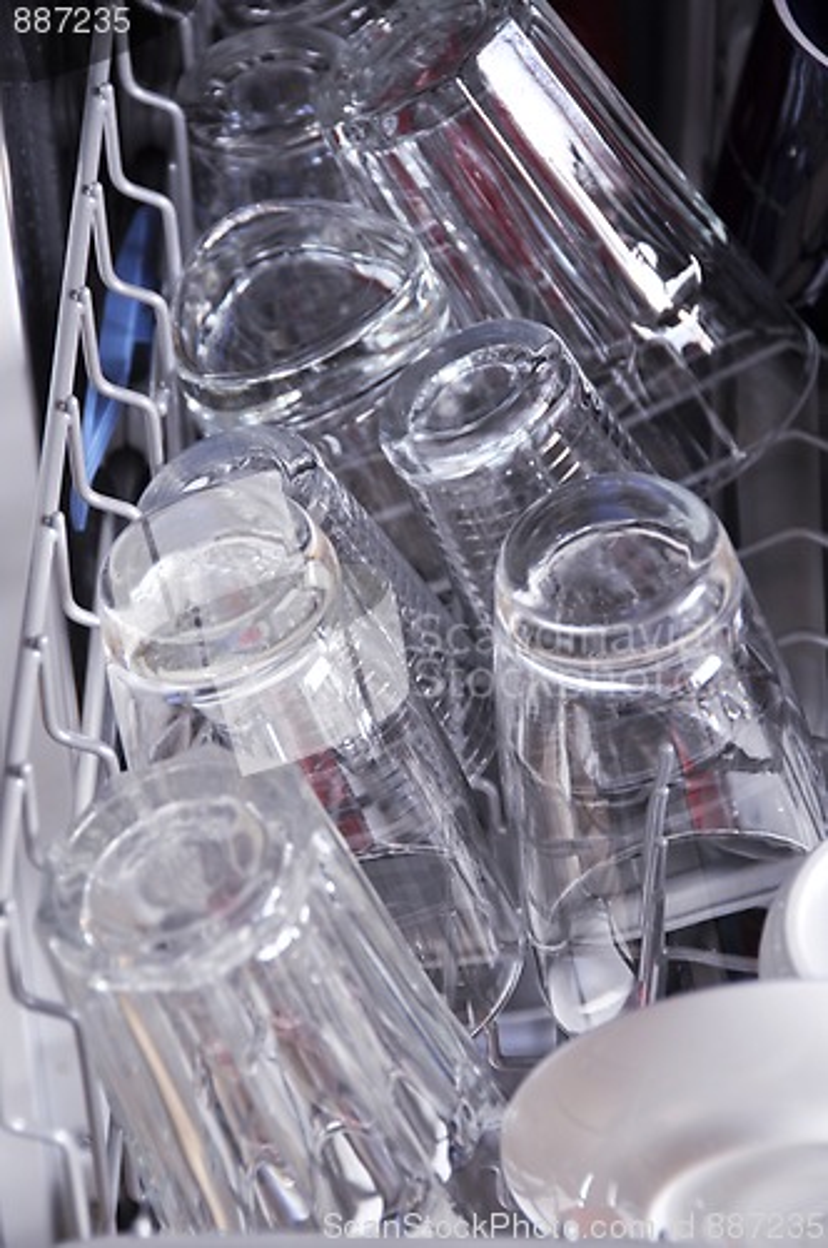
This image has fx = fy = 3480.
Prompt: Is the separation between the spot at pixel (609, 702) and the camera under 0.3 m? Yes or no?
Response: No

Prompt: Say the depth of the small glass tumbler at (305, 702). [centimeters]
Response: 63.9 cm

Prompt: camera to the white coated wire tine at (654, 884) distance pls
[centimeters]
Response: 66.5 cm

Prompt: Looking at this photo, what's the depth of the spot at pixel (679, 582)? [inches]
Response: 24.7 in

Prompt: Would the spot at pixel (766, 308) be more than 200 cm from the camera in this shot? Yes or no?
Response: No

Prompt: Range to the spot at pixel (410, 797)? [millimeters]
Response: 666 mm

